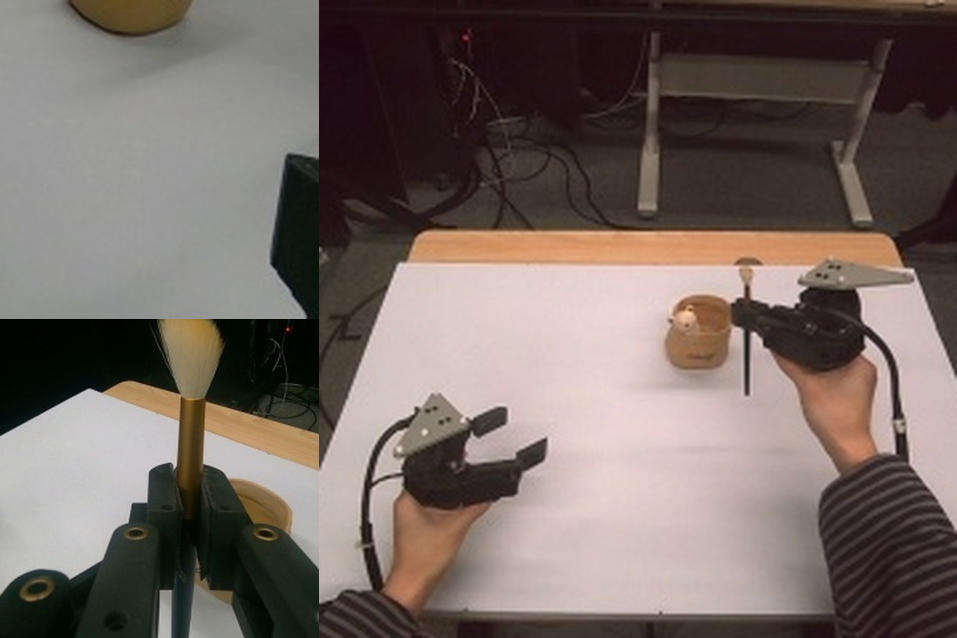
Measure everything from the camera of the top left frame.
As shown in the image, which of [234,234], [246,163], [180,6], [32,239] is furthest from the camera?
[180,6]

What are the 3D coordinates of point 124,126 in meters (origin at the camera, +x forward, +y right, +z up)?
(0.259, -0.018, 0.016)

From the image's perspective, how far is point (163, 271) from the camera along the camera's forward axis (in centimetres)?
20.1

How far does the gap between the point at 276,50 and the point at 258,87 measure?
0.05 m

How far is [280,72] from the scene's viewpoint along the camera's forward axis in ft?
1.13

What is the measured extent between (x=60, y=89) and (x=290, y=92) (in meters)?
0.14

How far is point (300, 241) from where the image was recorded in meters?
0.10

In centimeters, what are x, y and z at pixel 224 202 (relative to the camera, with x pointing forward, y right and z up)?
(24.1, 2.7, -1.9)

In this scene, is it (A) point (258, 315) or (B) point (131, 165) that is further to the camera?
(B) point (131, 165)

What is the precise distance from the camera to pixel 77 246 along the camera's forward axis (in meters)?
0.20

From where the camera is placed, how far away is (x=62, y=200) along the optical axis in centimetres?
21.1

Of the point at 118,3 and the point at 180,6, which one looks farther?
the point at 180,6

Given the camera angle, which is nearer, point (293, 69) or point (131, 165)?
point (131, 165)

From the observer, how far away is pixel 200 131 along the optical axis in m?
0.27

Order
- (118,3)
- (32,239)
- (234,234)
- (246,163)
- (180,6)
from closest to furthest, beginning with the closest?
(32,239), (234,234), (246,163), (118,3), (180,6)

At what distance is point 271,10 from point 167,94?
0.16m

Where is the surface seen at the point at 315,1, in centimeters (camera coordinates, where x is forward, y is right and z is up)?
(44.9, 11.9, 12.4)

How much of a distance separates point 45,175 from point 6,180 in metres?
0.02

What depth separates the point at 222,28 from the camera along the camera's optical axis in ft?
1.21

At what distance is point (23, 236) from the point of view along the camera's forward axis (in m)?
0.19

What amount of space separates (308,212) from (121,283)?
10.8 cm

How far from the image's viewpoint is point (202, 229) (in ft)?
0.73

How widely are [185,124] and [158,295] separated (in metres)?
0.11
